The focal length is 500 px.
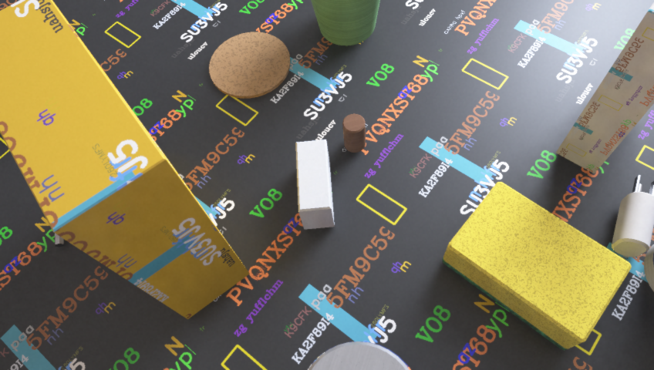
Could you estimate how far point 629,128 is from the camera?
0.386 m

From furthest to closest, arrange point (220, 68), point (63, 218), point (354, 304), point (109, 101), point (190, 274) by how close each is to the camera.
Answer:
point (220, 68) > point (354, 304) > point (190, 274) > point (109, 101) > point (63, 218)

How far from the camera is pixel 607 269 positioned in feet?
1.221

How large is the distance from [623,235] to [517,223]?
0.282ft

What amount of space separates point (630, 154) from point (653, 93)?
0.403ft

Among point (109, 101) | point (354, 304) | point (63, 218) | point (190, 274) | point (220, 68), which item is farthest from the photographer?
point (220, 68)

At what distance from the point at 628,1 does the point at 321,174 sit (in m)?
0.395

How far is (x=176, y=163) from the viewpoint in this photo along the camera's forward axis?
490 mm

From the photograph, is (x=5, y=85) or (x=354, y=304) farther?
(x=354, y=304)

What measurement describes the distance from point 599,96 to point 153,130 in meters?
0.405

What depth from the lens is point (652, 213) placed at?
1.309ft

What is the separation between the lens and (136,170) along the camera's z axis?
252 millimetres

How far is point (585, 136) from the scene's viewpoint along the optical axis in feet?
1.384

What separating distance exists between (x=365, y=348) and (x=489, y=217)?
0.161 meters

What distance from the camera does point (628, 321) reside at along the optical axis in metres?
0.392

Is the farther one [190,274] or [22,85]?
[190,274]

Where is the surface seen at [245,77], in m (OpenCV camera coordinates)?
(-0.085, -0.113, 0.526)

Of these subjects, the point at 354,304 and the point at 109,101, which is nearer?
the point at 109,101

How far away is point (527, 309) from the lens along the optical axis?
14.74 inches

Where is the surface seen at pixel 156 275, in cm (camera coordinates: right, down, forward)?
(-11.3, 6.0, 33.4)

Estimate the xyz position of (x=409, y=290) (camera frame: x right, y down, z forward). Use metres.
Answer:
(0.069, 0.088, 0.416)

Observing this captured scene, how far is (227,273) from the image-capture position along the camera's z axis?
40.3cm

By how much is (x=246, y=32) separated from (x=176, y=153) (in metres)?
0.161
